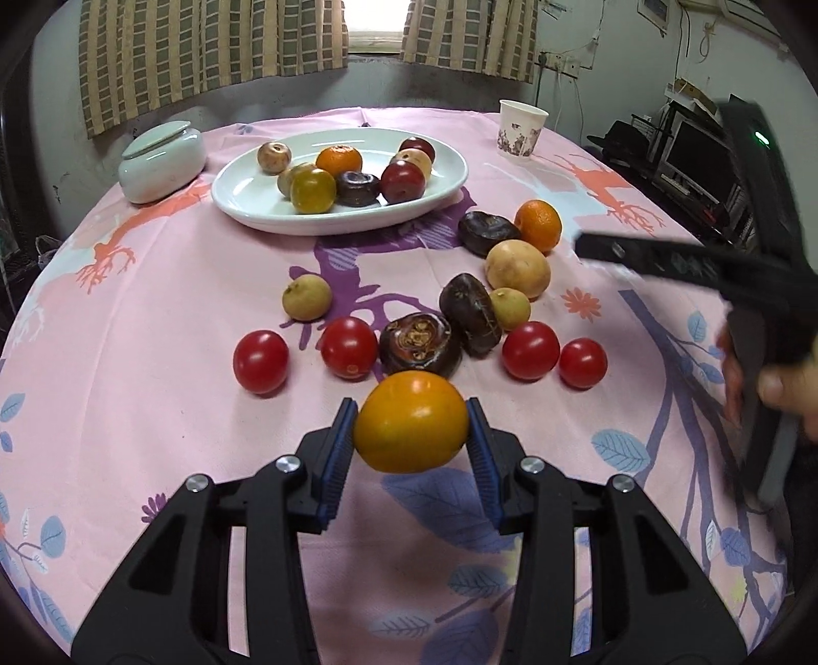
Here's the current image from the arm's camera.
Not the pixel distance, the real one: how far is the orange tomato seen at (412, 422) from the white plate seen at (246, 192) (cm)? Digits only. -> 29.4
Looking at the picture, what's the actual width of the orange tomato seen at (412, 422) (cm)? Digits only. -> 3.9
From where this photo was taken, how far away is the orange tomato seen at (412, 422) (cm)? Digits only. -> 9.5
